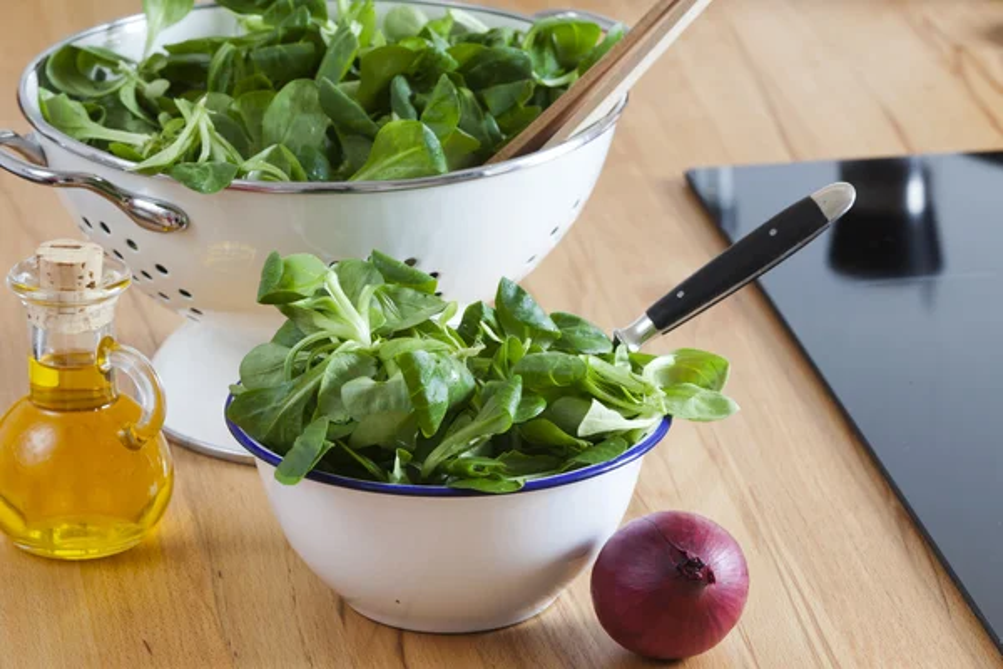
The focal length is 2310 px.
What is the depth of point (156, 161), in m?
1.041
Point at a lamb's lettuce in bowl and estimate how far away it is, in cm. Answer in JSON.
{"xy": [448, 382], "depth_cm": 91.4}
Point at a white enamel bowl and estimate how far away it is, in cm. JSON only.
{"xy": [450, 539], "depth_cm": 92.6}
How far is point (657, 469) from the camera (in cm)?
111.9
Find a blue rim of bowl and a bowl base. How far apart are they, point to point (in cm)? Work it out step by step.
Blue rim of bowl: at (457, 492), depth ≈ 90.6 cm
Bowl base: at (450, 624), depth ≈ 97.7 cm
Difference across the image ≈ 6.1 cm
Depth difference = 97.7 - 90.6 = 7.1 cm
Total distance = √(difference across the image² + depth difference²) = √(6.1² + 7.1²) = 9.4 cm
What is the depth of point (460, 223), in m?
1.071
